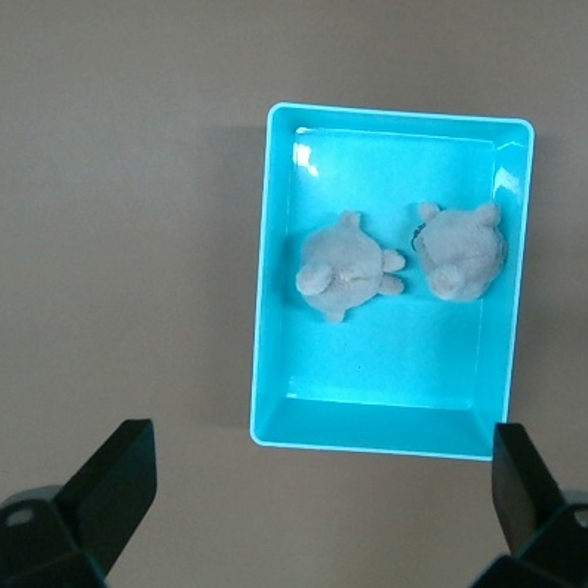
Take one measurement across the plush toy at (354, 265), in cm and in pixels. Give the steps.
Real span ≈ 9.0 cm
Edge pixels: (314, 306), (377, 243)
Span in pixels = √((377 − 314)² + (306 − 243)²) = 89 px
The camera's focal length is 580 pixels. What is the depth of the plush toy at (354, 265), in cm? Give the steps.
Depth = focal length × real span / span in pixels = 580 × 9.0 / 89 = 58.7 cm
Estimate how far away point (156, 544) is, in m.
0.658
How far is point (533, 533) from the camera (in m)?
0.114
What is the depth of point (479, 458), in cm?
54.5
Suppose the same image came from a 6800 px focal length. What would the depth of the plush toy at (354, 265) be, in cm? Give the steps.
Depth = focal length × real span / span in pixels = 6800 × 9.0 / 89 = 687.6 cm
